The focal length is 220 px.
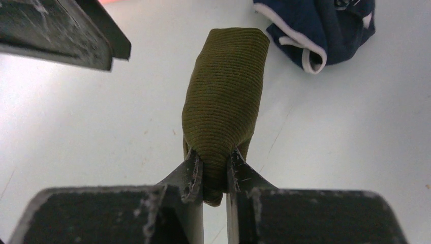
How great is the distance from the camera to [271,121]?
28.4cm

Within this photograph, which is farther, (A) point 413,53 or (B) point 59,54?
(A) point 413,53

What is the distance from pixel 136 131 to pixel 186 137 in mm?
189

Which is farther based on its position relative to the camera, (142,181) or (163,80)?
(163,80)

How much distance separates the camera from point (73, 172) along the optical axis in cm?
28.4

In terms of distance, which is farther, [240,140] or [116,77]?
[116,77]

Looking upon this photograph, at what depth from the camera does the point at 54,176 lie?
0.28 m

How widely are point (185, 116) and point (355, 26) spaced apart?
0.28 metres

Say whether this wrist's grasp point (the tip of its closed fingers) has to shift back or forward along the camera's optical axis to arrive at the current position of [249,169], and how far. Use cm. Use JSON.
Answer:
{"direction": "back", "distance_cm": 5.2}

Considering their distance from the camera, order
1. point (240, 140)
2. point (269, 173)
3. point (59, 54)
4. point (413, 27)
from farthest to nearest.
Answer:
point (413, 27) → point (269, 173) → point (240, 140) → point (59, 54)

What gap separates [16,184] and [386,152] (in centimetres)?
47.7

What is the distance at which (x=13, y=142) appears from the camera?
0.965 feet

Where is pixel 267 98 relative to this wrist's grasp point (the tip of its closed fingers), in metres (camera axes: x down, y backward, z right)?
(-0.049, -0.139, 0.067)

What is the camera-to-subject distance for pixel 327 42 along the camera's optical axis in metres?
0.27

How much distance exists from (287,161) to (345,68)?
0.15 metres

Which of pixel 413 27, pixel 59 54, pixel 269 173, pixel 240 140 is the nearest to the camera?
pixel 59 54

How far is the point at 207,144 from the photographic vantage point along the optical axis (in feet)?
0.37

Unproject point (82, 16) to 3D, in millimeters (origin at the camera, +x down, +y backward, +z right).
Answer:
(-46, -93, -58)

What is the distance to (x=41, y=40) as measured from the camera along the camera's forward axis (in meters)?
0.09

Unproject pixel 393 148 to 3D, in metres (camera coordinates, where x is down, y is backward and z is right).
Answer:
(0.032, -0.271, 0.220)

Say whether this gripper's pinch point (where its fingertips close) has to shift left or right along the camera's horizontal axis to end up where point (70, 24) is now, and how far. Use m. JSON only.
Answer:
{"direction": "left", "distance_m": 0.063}

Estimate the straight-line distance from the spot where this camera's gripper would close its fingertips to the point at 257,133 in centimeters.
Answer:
14.2

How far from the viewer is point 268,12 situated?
27.7cm

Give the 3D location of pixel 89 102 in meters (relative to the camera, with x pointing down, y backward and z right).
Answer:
(-0.028, -0.299, -0.176)

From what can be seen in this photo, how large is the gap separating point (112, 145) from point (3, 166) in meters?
0.15

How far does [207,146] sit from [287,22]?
226mm

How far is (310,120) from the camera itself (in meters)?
0.28
